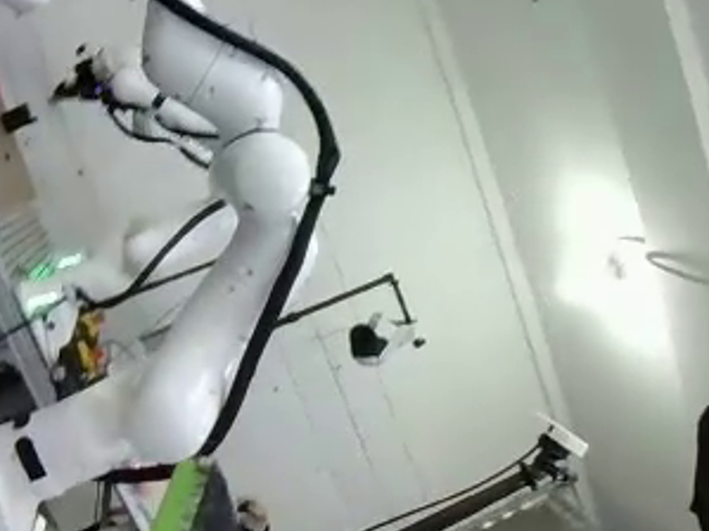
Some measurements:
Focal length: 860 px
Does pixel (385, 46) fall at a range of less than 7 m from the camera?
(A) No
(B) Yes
B
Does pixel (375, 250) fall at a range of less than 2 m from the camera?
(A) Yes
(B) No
B
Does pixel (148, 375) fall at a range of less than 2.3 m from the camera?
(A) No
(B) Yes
B
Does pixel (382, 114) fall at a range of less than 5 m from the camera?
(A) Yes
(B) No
A
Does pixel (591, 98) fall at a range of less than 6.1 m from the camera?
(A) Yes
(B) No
A
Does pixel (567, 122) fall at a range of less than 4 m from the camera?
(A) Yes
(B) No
A
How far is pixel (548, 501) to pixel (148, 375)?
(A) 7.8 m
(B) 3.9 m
B
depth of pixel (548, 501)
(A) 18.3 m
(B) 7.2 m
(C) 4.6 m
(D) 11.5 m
C
